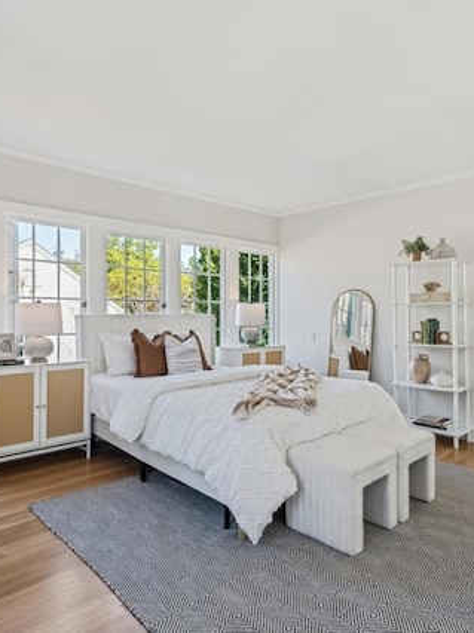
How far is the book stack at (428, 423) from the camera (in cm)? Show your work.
Edge pixels: (413, 420), (450, 424)
Real size ≈ 35.4 cm
Size in the image = √((450 − 413)² + (424 − 420)²) = 37 px
Focal length ≈ 470 px
Distance = focal length × real size ÷ size in the image = 470 × 35.4 ÷ 37 = 449.7 cm
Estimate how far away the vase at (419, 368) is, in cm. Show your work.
Edge pixels: (420, 353), (420, 384)
Real size ≈ 30.0 cm
Size in the image = 384 − 353 = 31 px
Distance = focal length × real size ÷ size in the image = 470 × 30.0 ÷ 31 = 454.8 cm
